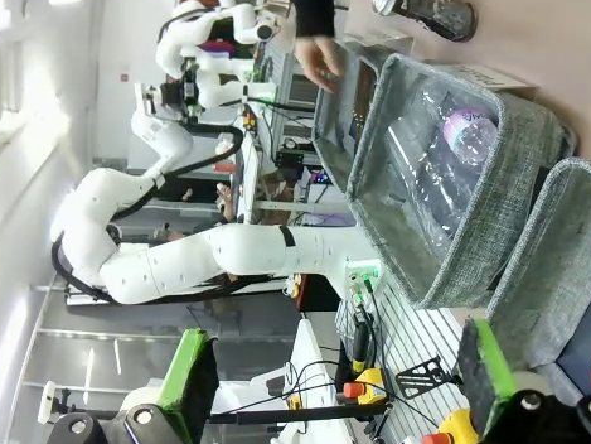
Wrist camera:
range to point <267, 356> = 4.0 m
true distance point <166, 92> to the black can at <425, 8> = 0.7 m
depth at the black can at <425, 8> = 0.5 m
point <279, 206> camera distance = 2.8 m
